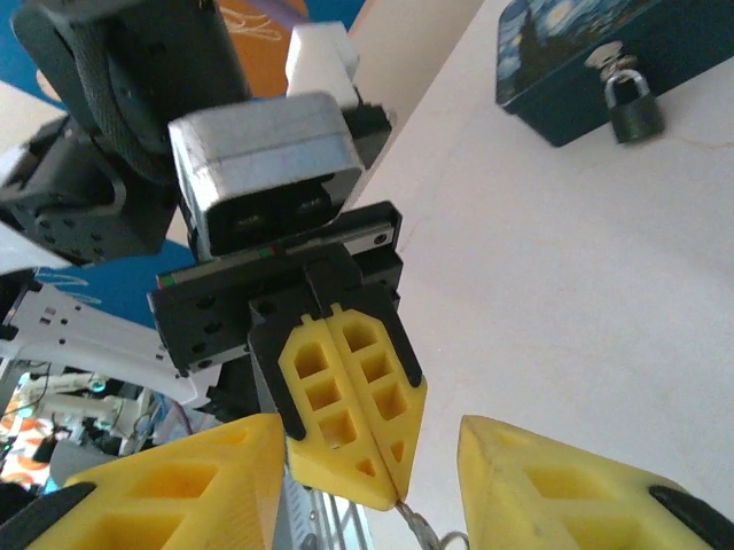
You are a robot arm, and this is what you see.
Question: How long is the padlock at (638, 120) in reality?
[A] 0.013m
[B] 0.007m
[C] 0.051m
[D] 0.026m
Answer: [C]

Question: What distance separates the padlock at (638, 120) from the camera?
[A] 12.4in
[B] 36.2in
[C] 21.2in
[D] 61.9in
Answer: [A]

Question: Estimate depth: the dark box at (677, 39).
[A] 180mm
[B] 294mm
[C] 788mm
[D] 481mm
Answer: [B]

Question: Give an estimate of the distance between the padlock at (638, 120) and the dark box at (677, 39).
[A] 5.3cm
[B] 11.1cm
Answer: [A]

